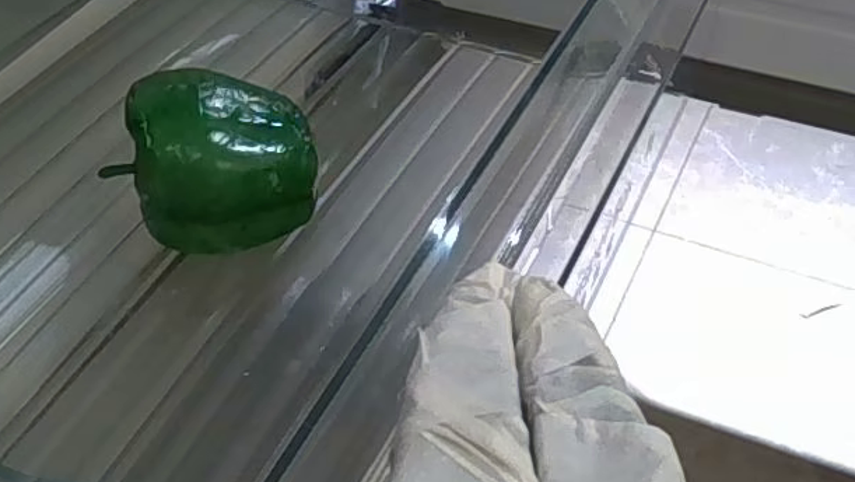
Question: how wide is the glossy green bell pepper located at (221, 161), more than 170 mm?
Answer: no

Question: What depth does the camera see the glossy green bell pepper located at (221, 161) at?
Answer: Somewhere near 15.4 in.

